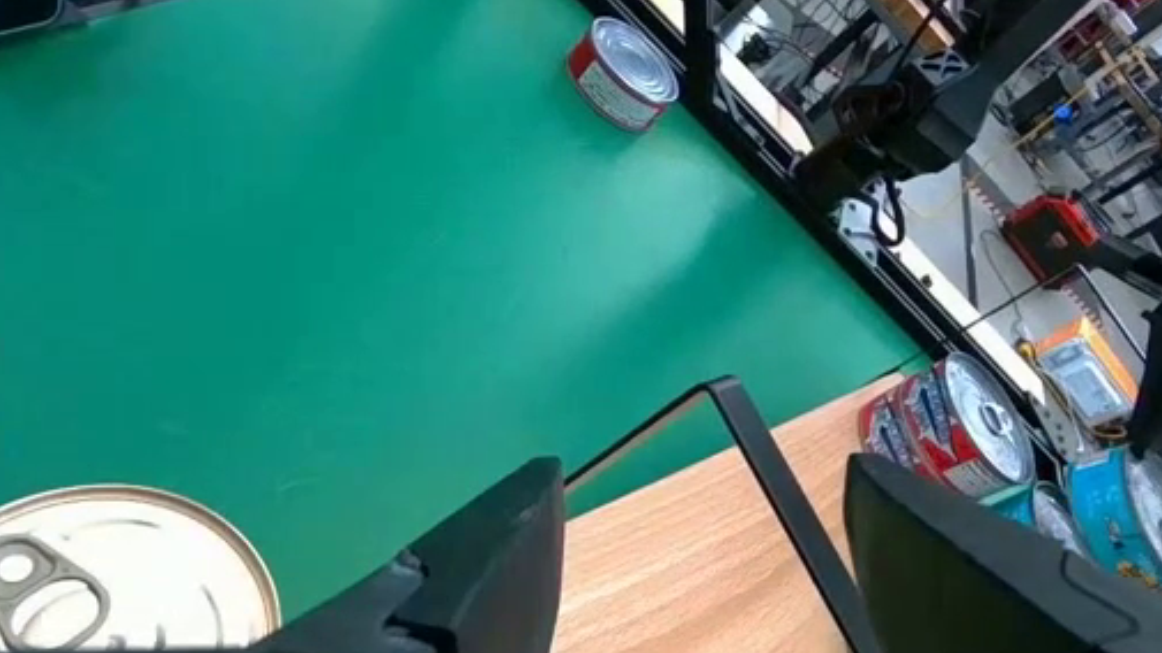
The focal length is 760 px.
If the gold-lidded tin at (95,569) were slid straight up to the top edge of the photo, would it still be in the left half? Yes
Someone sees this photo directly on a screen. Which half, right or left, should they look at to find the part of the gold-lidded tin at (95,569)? Left
